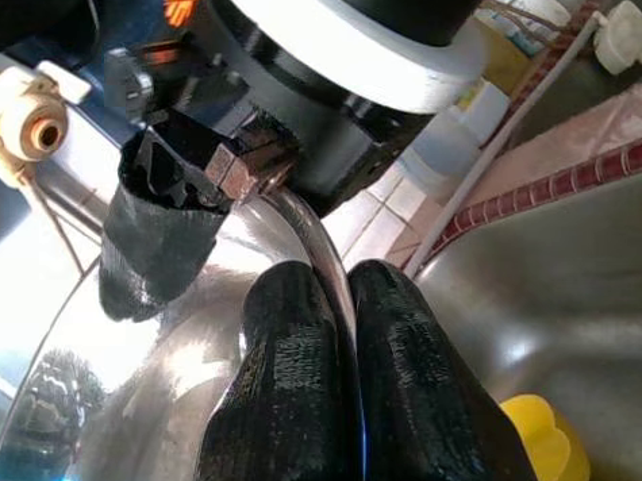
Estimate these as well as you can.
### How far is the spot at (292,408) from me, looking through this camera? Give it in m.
0.062

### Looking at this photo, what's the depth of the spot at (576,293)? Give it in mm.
434

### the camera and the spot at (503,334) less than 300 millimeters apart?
No

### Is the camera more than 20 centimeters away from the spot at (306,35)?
No

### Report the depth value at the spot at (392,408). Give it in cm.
6.4

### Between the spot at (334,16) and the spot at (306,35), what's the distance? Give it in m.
0.006

